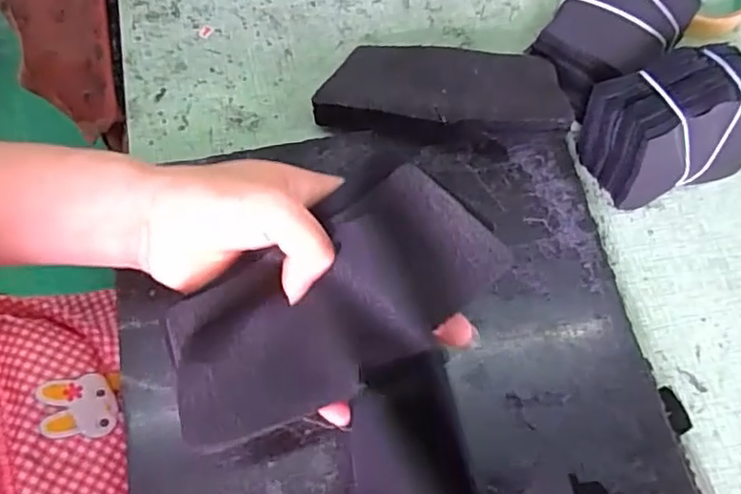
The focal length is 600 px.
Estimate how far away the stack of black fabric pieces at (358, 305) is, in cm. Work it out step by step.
Endpoints: (181, 434), (475, 216)
Actual span ≈ 16.5 cm
Apparent span = √((475 − 181)² + (434 − 216)²) = 366 px
Distance = focal length × actual span ÷ apparent span = 600 × 16.5 ÷ 366 = 27.0 cm
